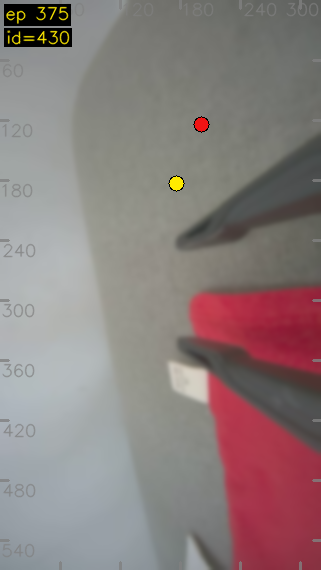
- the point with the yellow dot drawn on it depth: 15 cm
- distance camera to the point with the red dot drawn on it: 13 cm
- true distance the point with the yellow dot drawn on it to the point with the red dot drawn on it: 4 cm
